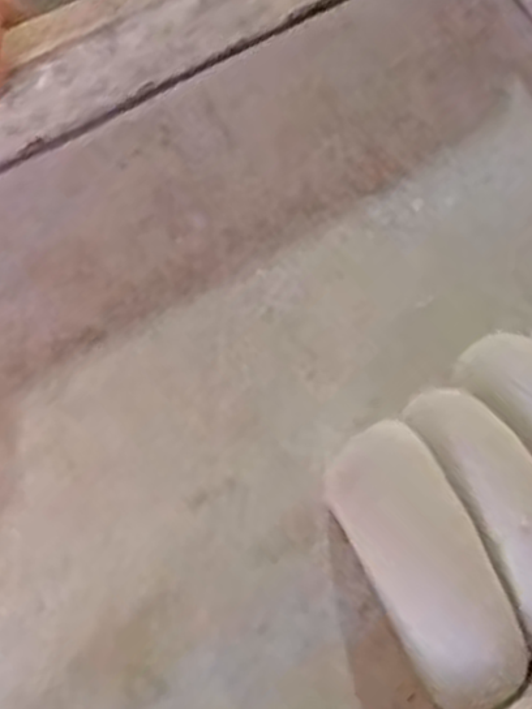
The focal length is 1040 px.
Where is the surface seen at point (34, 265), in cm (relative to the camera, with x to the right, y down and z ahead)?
(-8.9, -3.5, 40.0)

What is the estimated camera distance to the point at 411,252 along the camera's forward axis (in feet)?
1.401

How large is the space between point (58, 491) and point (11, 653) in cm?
5.7

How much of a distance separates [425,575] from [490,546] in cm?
2.5

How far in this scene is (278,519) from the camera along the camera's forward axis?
0.389 metres

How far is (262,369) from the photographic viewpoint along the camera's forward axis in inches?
15.83

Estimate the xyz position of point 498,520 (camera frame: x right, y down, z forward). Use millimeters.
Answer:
(79, 56, 354)

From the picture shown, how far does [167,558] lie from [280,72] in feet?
0.679

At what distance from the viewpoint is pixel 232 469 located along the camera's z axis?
392 mm

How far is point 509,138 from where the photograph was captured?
0.446 metres

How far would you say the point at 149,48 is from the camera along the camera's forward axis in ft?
1.317

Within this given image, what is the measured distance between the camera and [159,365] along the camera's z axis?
15.63 inches

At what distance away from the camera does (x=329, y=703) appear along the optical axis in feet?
1.212

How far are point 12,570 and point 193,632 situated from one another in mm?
68

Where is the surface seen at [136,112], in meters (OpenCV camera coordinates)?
(-0.053, -0.099, 0.421)

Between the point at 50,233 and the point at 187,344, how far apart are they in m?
0.069

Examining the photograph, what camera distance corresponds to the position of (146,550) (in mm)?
382

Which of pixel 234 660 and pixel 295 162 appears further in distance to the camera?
pixel 295 162

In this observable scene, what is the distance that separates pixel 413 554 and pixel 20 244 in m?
0.188

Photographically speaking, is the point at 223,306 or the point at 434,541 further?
the point at 223,306
